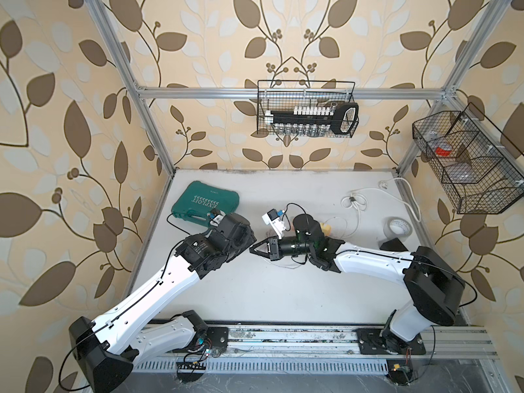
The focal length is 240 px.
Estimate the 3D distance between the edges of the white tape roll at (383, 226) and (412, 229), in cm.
11.4
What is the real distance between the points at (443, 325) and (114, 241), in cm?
96.7
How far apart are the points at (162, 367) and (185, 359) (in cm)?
6.6
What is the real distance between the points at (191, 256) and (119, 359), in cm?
19.9
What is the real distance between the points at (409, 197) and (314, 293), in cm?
69.4
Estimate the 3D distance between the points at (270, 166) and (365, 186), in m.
0.479
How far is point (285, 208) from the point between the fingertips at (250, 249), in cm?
17.1
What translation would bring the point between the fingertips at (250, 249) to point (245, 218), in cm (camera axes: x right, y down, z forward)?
0.1, -11.0, -15.1
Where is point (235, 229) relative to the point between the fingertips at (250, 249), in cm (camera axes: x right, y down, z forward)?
-1.7, -9.0, -19.4
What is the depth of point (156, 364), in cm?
71.5
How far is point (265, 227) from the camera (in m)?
0.723
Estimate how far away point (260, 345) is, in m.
0.746
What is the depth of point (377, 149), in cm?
117.1
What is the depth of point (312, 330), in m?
0.782
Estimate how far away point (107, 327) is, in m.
0.402
